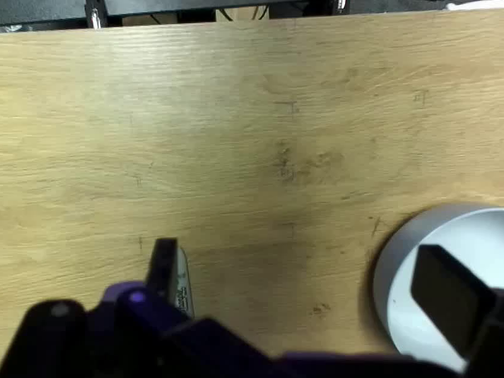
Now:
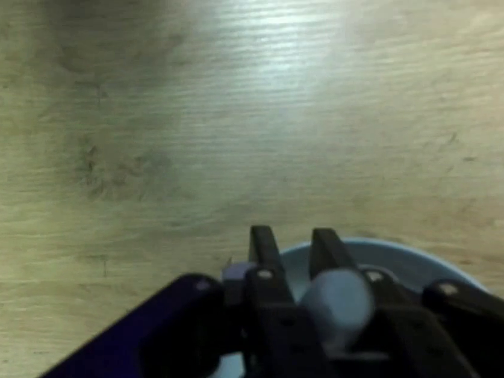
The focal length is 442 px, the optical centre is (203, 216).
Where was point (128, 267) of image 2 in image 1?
[309, 229]
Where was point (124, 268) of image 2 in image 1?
[306, 230]
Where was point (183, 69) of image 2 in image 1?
[356, 92]
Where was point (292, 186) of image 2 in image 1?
[421, 169]
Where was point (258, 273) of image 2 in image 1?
on the gripper
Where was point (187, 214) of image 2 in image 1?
[352, 191]
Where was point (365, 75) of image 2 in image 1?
[472, 97]
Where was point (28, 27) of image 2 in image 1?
[237, 58]
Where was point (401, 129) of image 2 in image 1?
[489, 131]
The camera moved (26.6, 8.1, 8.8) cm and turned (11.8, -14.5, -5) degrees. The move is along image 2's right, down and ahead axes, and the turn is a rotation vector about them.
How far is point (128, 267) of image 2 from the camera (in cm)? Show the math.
Same point in image 1: (309, 229)
Lens distortion: small
With the camera's turn undone = (309, 229) rotated by (-11.8, 14.5, 5) degrees = (438, 345)
Parallax in x = 438 - 128 = 310 px
Pixels from centre = 438 - 203 = 235 px
Depth = (focal length * move right - pixels from centre * move ahead) / parallax = (442 * 26.6 - 235 * 8.8) / 310 = (11757.2 - 2068) / 310 = 9689.2 / 310 = 31.3 cm
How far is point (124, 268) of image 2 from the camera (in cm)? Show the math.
Same point in image 1: (306, 230)
Lens distortion: small
With the camera's turn undone = (306, 230) rotated by (-11.8, 14.5, 5) degrees = (434, 345)
Parallax in x = 434 - 124 = 310 px
Pixels from centre = 434 - 203 = 231 px
Depth = (focal length * move right - pixels from centre * move ahead) / parallax = (442 * 26.6 - 231 * 8.8) / 310 = (11757.2 - 2032.8) / 310 = 9724.4 / 310 = 31.4 cm
